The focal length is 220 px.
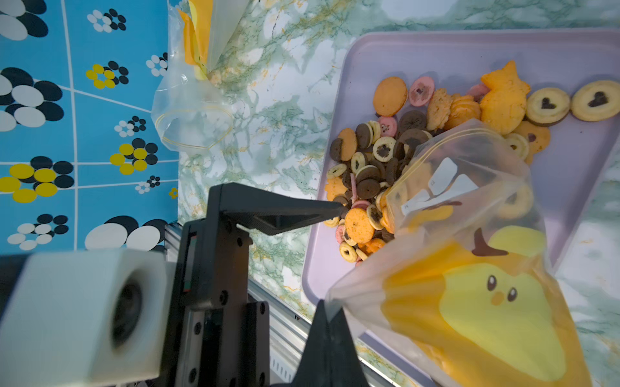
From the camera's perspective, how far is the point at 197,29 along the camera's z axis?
0.352 m

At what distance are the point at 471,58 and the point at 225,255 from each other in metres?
0.288

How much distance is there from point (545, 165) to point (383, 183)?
0.148m

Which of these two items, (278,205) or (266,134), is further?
(266,134)

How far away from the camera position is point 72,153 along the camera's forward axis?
0.475m

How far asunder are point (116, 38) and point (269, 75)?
0.414 m

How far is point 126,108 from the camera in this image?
0.530 metres

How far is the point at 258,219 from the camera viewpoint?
0.511 feet

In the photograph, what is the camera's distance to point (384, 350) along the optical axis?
0.298m

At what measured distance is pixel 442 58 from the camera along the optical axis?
238 mm

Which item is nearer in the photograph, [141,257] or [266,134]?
[141,257]

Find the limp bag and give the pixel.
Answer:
(470, 200)

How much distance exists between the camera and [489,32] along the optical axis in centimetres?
21.1

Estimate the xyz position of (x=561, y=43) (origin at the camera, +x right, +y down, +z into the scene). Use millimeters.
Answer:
(212, -121, 190)

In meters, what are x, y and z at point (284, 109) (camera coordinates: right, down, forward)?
(-0.063, -0.127, 0.364)

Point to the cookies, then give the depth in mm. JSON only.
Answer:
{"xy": [368, 187], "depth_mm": 259}

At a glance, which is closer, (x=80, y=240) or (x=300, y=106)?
(x=300, y=106)

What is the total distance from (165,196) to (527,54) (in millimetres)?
809

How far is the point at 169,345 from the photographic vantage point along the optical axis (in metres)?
0.111
